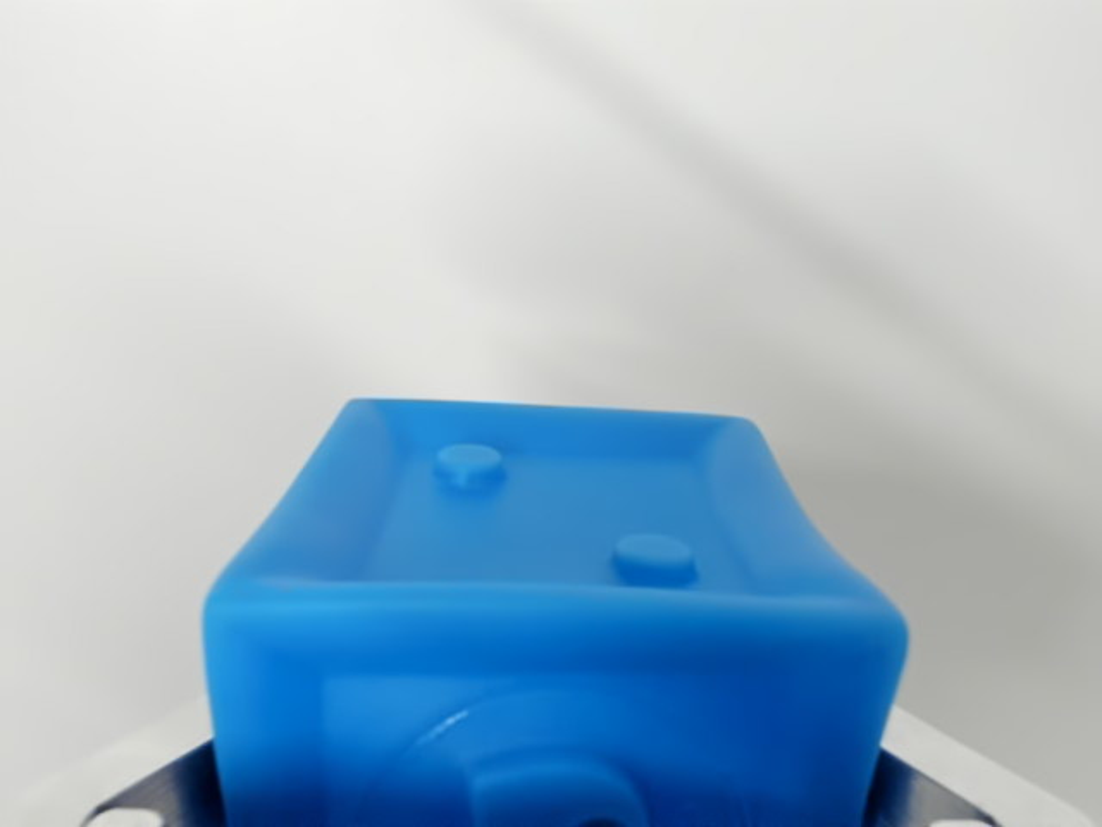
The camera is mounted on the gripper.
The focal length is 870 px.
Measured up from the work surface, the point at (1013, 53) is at 0 millimetres.
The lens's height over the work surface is 201 millimetres.
